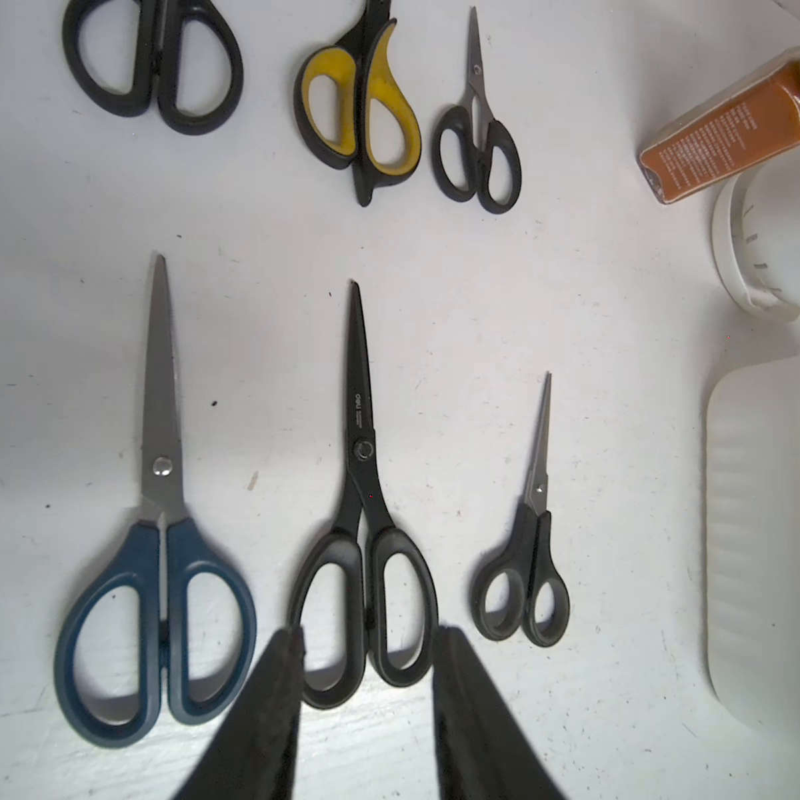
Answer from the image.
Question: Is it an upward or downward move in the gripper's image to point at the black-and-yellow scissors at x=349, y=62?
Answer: up

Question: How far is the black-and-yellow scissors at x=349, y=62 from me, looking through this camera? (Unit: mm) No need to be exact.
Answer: 219

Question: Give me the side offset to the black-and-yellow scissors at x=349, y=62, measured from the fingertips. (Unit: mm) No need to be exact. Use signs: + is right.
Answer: -11

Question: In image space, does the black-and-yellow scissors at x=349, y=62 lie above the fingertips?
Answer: yes

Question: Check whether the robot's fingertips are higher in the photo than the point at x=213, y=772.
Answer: yes

